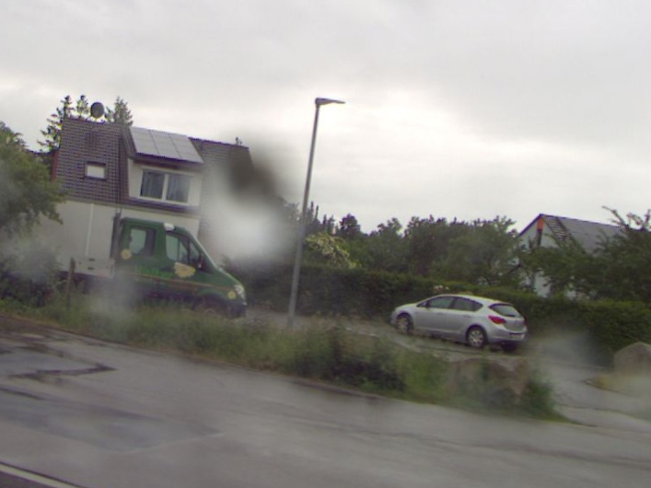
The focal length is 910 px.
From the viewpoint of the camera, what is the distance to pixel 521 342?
93.1ft

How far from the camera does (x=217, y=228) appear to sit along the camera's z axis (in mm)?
39468

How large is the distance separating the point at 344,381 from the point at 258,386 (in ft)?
5.60

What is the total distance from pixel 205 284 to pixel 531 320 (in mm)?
13052

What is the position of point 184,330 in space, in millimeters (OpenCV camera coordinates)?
(-2002, 1172, 12740)

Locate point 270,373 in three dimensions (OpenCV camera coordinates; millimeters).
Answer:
(-723, 1573, 11569)

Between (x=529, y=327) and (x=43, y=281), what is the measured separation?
19.6m

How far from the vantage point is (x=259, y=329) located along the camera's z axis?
42.2 ft

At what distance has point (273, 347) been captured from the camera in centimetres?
1231

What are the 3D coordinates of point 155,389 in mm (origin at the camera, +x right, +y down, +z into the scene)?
(-1641, 1353, 8623)

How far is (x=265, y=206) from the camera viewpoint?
42.6 meters

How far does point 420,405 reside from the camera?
36.8ft

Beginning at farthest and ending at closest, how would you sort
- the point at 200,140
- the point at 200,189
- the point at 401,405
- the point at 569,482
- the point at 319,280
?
the point at 200,140 > the point at 200,189 > the point at 319,280 > the point at 401,405 > the point at 569,482

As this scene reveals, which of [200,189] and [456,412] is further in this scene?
[200,189]

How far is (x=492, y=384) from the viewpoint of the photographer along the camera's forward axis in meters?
11.5

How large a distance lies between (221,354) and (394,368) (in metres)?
2.27

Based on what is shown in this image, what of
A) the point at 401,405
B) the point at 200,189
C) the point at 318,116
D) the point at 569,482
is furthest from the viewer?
the point at 200,189

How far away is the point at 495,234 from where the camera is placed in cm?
4666

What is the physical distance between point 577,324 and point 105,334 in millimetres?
19561

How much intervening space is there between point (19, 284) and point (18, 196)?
5.75m

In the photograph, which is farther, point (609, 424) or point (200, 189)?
point (200, 189)

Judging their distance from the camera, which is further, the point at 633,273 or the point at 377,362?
the point at 633,273

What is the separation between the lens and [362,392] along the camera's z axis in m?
10.9
